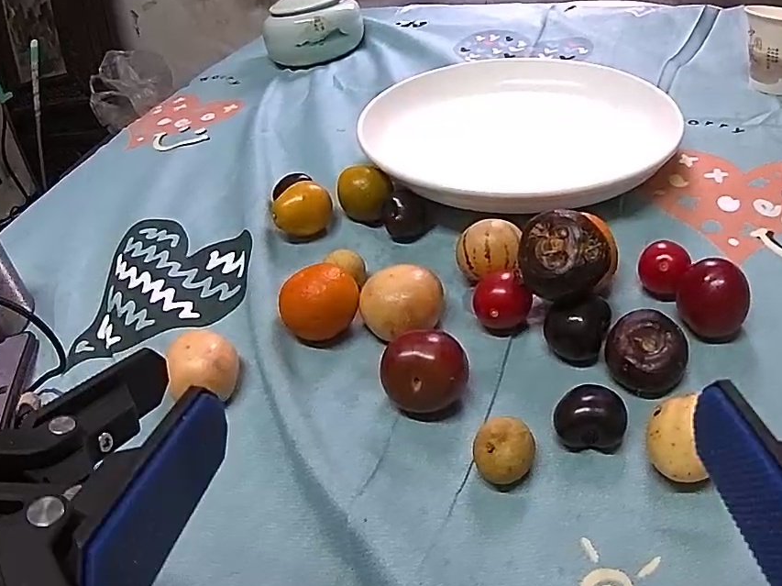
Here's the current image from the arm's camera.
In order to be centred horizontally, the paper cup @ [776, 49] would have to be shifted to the left.
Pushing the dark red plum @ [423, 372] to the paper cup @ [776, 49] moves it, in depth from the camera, farther
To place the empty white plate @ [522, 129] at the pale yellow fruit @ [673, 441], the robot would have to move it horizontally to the right in the image.
